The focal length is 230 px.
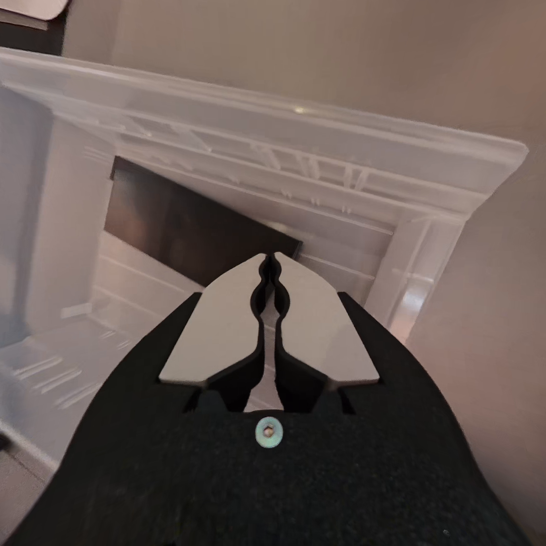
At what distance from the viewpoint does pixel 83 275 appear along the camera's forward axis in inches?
9.25

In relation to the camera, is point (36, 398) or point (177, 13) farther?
point (177, 13)

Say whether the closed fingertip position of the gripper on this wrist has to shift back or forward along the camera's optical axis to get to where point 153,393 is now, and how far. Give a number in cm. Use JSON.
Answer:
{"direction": "back", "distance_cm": 8.3}

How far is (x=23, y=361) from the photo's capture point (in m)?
0.185

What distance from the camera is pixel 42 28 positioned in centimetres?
23.2

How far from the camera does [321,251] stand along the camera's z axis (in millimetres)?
179

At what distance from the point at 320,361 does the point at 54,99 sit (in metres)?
0.213

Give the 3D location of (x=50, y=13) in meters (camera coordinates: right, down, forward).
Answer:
(-0.216, -0.252, 0.222)

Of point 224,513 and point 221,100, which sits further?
point 221,100

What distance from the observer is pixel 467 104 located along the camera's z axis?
0.478 ft

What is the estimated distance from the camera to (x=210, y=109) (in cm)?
9.3

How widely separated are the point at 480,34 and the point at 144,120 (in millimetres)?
208

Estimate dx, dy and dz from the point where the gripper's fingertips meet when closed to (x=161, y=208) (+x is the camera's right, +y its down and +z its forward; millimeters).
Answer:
(-102, -50, 68)

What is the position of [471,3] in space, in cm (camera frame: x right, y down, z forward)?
(12.1, -16.5, 14.0)

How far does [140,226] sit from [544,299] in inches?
12.42

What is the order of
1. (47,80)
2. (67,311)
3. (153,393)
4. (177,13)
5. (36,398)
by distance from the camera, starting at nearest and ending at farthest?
1. (153,393)
2. (47,80)
3. (36,398)
4. (177,13)
5. (67,311)

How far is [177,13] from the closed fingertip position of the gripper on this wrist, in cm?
22.7

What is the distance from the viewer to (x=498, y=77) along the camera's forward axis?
140 mm

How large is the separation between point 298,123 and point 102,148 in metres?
0.219

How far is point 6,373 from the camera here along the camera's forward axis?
0.172m

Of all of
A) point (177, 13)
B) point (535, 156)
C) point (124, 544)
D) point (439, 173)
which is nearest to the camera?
point (124, 544)

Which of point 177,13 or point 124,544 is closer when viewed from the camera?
point 124,544

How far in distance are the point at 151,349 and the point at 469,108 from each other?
0.220 meters

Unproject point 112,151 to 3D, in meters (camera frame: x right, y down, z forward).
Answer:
(-0.154, -0.116, 0.219)

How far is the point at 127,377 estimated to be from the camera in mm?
64

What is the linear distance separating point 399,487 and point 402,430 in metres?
0.013

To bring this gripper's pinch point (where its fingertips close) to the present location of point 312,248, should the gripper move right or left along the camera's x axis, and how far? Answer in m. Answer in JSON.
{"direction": "right", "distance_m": 0.032}
